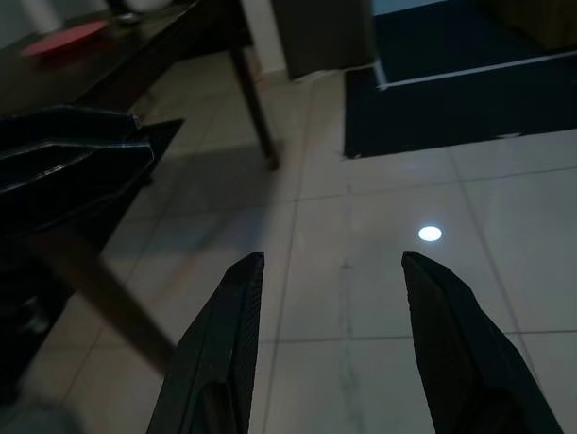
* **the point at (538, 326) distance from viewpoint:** 84.3cm
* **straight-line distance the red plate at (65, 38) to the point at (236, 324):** 108.7cm
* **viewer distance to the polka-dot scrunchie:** no polka-dot scrunchie visible
